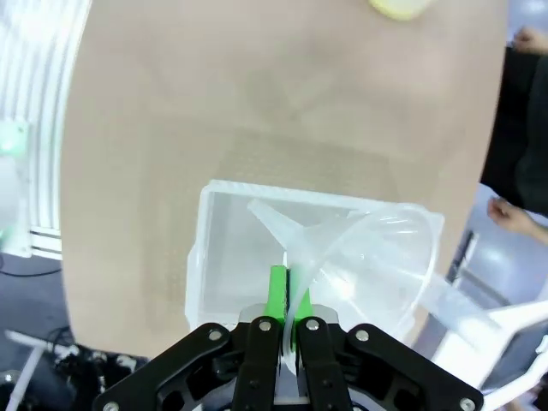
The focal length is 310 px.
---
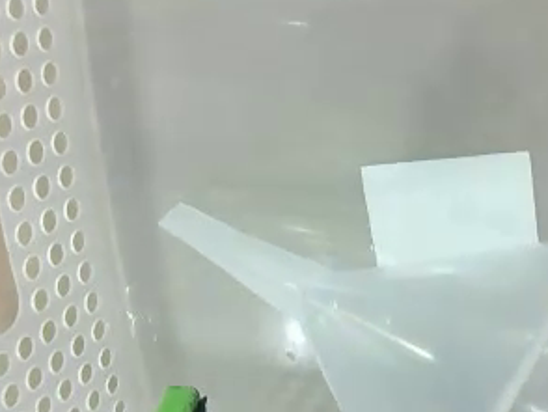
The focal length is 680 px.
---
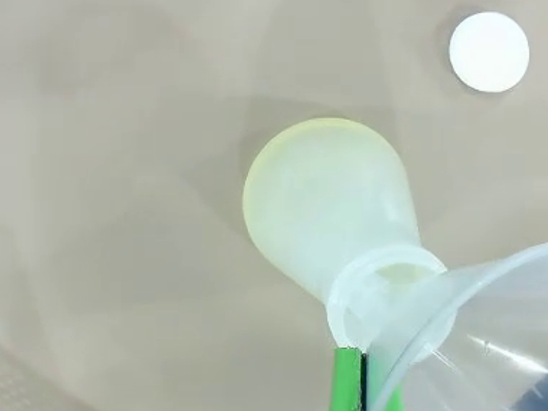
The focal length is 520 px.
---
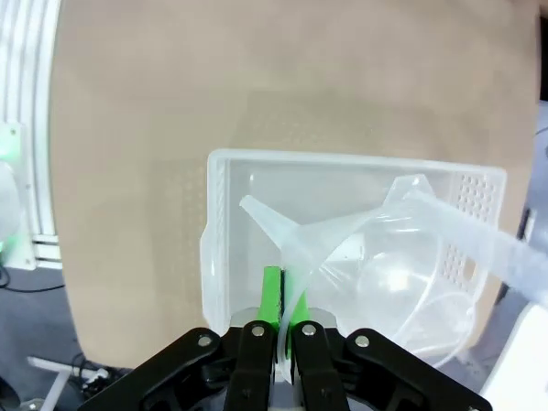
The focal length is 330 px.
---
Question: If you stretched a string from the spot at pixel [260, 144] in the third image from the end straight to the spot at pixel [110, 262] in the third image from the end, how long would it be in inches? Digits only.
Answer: 3.2

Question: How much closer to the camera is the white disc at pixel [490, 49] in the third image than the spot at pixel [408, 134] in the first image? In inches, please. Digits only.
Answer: 2.6

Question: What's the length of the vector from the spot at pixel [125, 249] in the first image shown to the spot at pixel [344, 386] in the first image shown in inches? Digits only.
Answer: 13.1

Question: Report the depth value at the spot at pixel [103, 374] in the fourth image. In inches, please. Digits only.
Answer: 51.2

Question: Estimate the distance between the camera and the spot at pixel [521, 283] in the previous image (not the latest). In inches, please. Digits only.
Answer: 5.5

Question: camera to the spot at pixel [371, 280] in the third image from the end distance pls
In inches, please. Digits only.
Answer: 8.2

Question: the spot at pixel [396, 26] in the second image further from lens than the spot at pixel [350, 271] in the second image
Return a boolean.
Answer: False

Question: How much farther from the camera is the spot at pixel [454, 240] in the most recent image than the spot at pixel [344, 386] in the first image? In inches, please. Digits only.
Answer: 7.2

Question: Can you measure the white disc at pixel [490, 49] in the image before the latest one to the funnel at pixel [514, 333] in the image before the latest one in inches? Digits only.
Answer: 8.9

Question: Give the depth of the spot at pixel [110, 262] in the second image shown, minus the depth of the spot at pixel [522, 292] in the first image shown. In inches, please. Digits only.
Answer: -70.1

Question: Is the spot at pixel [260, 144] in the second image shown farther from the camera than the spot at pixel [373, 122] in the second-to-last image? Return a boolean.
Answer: False

